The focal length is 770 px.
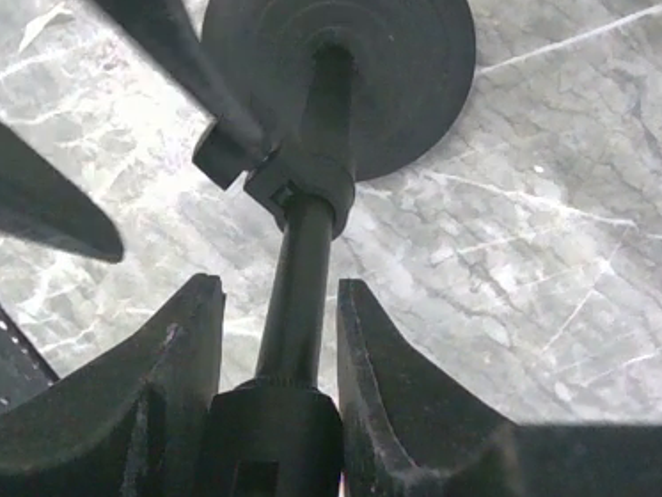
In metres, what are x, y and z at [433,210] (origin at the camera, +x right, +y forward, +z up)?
(0.046, 0.352, 0.018)

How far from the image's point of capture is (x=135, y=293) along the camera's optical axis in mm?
386

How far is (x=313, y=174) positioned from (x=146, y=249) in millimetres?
203

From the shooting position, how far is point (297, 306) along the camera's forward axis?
0.522 feet

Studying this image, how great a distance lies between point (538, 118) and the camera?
0.337 m

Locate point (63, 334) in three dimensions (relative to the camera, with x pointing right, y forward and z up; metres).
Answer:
(-0.139, 0.397, -0.044)

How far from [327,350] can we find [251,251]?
2.34 inches

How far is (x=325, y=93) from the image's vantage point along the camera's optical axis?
26.9 centimetres

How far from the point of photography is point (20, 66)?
377 mm

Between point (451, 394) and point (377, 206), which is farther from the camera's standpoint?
point (377, 206)

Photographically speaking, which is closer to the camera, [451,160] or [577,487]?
[577,487]

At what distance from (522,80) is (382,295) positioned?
0.116 metres

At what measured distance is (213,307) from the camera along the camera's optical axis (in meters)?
0.130

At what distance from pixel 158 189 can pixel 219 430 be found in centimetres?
27.0

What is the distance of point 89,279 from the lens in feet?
1.277

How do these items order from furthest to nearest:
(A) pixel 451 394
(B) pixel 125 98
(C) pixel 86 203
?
1. (B) pixel 125 98
2. (C) pixel 86 203
3. (A) pixel 451 394

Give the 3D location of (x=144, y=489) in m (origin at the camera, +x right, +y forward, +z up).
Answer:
(-0.019, 0.079, -0.024)

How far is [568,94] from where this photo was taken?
1.092 feet

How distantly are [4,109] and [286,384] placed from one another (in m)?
0.316

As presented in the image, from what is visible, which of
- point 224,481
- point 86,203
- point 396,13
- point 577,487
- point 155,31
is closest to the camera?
point 577,487

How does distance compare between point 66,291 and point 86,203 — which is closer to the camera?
point 86,203

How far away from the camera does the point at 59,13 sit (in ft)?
1.210

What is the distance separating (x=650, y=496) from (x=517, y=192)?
321mm
